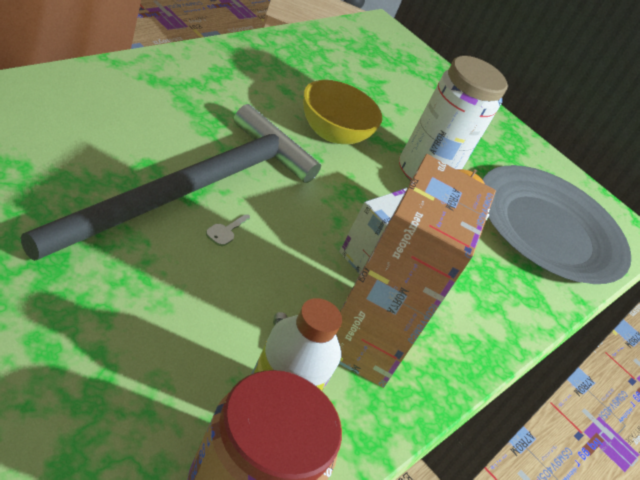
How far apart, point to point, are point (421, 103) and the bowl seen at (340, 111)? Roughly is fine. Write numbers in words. Six inches
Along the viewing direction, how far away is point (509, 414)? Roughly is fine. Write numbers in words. Fifty-four inches
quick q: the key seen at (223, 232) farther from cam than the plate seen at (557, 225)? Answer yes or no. No
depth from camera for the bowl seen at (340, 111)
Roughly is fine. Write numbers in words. Thirty-seven inches
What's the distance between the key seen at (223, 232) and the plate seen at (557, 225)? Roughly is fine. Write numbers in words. Seventeen inches
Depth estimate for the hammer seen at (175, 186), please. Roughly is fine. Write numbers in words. Twenty-nine inches
